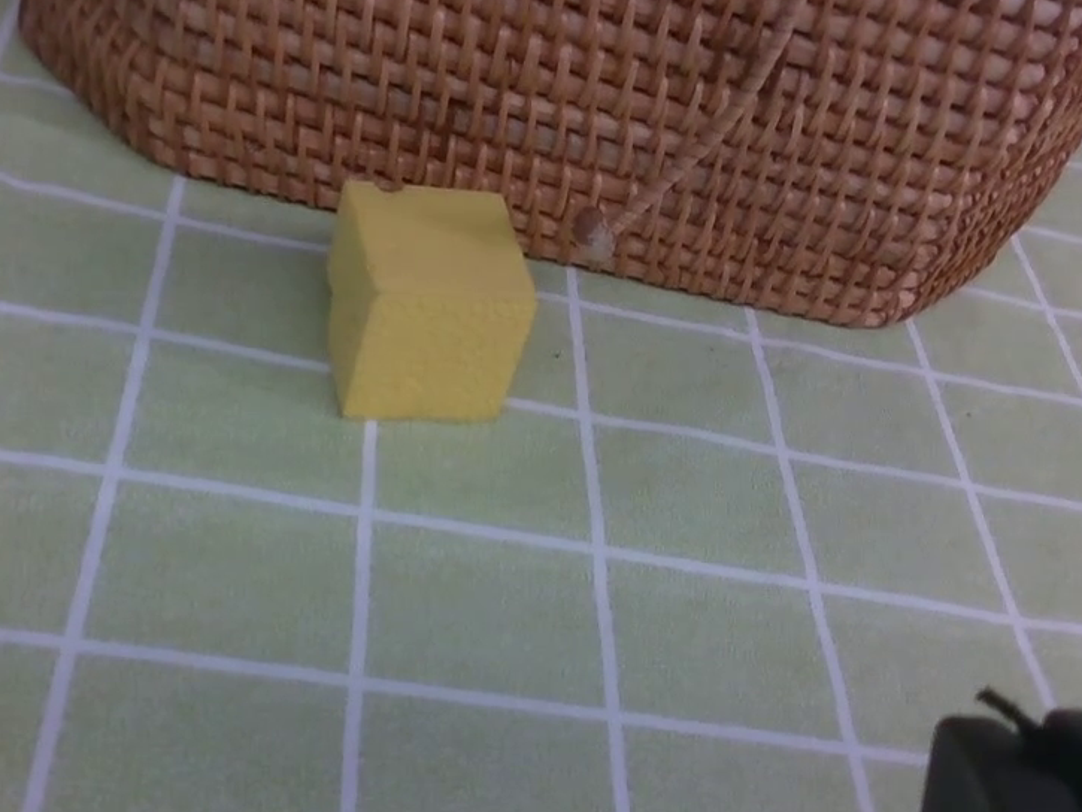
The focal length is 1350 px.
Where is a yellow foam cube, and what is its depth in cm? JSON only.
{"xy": [429, 303], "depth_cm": 25.6}
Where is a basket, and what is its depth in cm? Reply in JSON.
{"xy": [608, 81], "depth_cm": 28.9}
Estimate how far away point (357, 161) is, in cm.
30.2
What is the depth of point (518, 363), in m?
0.304
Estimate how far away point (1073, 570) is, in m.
0.314
